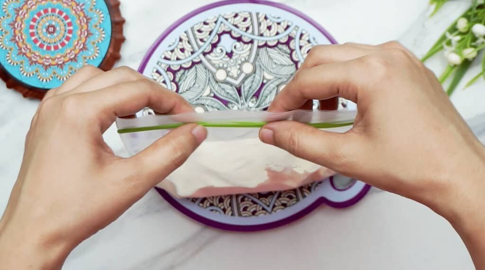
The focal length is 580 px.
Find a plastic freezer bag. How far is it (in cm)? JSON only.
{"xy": [233, 150], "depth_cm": 46.6}
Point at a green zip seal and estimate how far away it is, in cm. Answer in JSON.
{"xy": [230, 125], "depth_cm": 41.1}
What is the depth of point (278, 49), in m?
0.547
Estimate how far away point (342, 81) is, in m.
0.396
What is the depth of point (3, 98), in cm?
55.0
